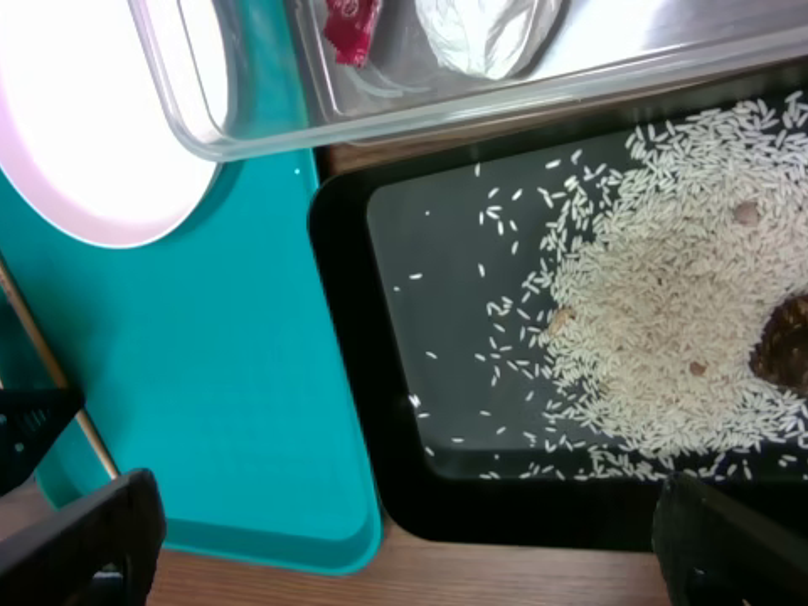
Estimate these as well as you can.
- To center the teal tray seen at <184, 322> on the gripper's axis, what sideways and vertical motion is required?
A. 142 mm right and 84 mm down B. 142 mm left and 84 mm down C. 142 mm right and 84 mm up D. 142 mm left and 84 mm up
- B. 142 mm left and 84 mm down
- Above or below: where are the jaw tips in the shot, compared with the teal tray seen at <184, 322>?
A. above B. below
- B. below
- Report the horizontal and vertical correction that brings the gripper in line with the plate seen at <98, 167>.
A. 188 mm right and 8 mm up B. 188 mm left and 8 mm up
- B. 188 mm left and 8 mm up
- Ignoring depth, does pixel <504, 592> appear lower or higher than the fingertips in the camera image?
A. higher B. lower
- B. lower
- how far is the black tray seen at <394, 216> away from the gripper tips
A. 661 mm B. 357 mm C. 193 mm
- C. 193 mm
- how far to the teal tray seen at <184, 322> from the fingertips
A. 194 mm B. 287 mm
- B. 287 mm
